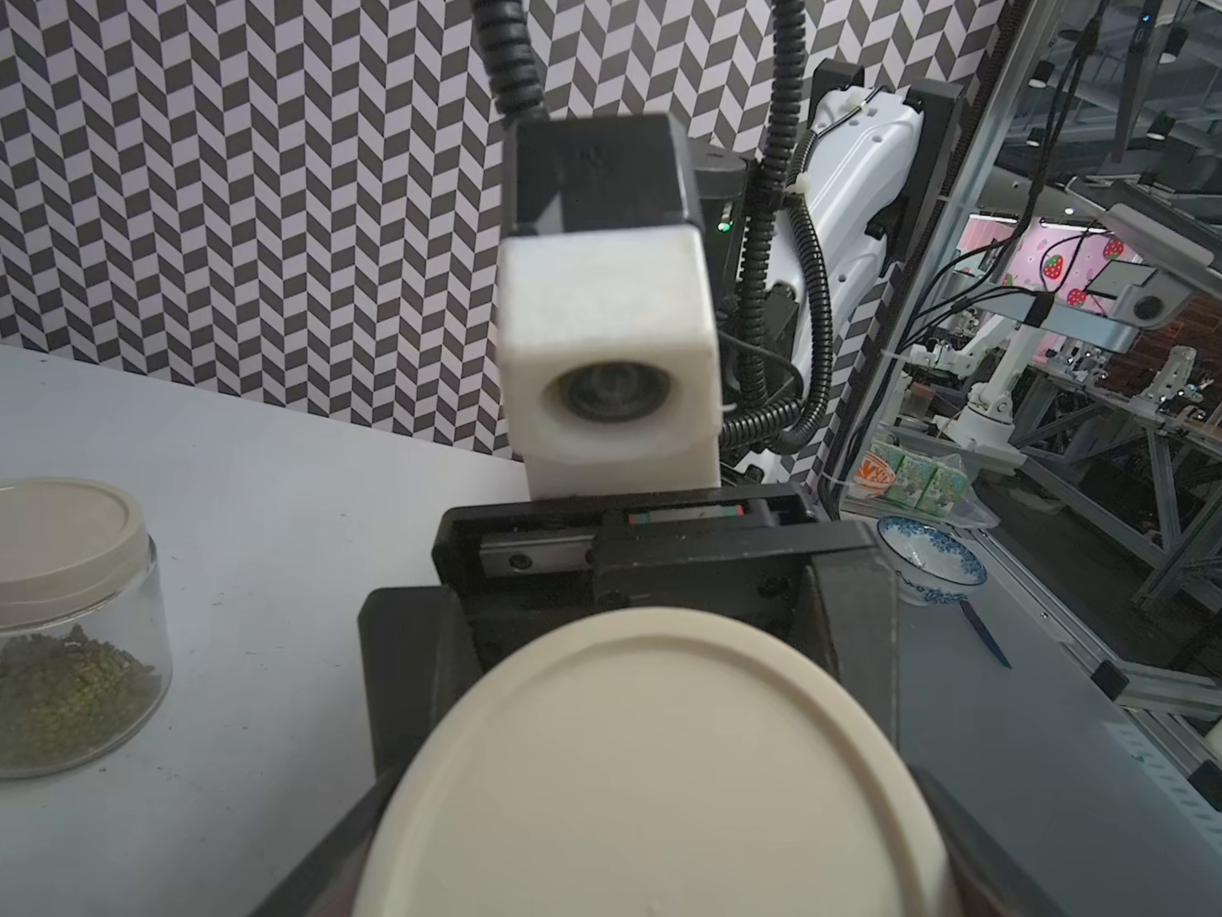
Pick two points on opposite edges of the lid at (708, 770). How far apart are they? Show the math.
Physical size ≈ 6.5 cm
Endpoints: (407, 770), (907, 770)
Size in the image = 907 - 407 = 500 px
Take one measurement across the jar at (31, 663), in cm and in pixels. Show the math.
Physical size ≈ 12.6 cm
Endpoints: (0, 482), (51, 772)
Size in the image = sqrt((51 - 0)^2 + (772 - 482)^2) = 294 px
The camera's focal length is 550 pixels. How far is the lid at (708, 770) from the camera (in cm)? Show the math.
Depth = focal length * physical size / size in the image = 550 * 6.5 / 500 = 7.2 cm
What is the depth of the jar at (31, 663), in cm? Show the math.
Depth = focal length * physical size / size in the image = 550 * 12.6 / 294 = 23.6 cm
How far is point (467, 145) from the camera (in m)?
0.562
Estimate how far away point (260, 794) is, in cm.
27.8
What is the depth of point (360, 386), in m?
0.662
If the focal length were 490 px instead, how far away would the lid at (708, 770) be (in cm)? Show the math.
Depth = focal length * physical size / size in the image = 490 * 6.5 / 500 = 6.4 cm
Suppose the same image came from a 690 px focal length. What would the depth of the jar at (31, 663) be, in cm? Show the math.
Depth = focal length * physical size / size in the image = 690 * 12.6 / 294 = 29.6 cm
